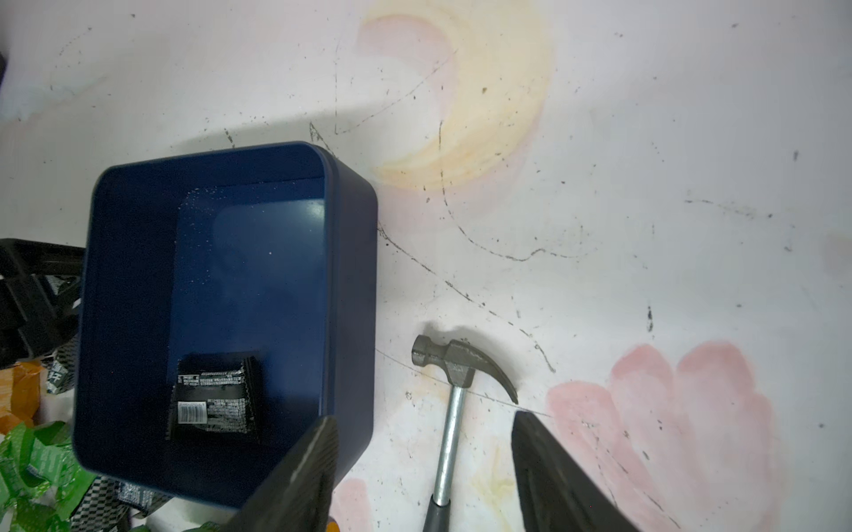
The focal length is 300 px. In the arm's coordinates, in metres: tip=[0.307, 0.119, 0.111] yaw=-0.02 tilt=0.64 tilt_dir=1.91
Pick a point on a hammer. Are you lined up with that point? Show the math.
Hammer: pixel (457, 357)
Going straight down, the gripper lands at: (459, 373)
Error right in the picture ≈ -0.001 m
Error up in the picture ≈ 0.008 m
Picture right, in the arm's axes = (cos(yaw), sin(yaw)) = (cos(-0.02), sin(-0.02)) = (1.000, -0.020)
Picture up, in the arm's axes = (-sin(yaw), cos(yaw)) = (0.020, 1.000)
Move = error right × picture right + error up × picture up = -0.001 × (1.000, -0.020) + 0.008 × (0.020, 1.000) = (-0.001, 0.008) m
Target = tip + move = (0.307, 0.119) + (-0.001, 0.008) = (0.306, 0.127) m
Length of the move = √((-0.001)² + 0.008²) = 0.008 m
Lined up (within 0.02 m)? 0.008 < 0.02, so yes
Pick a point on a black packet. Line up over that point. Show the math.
Black packet: pixel (214, 411)
Going straight down, the gripper lands at: (459, 373)
Error right in the picture ≈ -0.173 m
Error up in the picture ≈ -0.034 m
Picture right, in the arm's axes = (cos(yaw), sin(yaw)) = (cos(-0.02), sin(-0.02)) = (1.000, -0.020)
Picture up, in the arm's axes = (-sin(yaw), cos(yaw)) = (0.020, 1.000)
Move = error right × picture right + error up × picture up = -0.173 × (1.000, -0.020) + (-0.034) × (0.020, 1.000) = (-0.174, -0.031) m
Target = tip + move = (0.307, 0.119) + (-0.174, -0.031) = (0.133, 0.088) m
Length of the move = √((-0.174)² + (-0.031)²) = 0.177 m
Already lined up (within 0.02 m)? 0.177 ≥ 0.02, so no
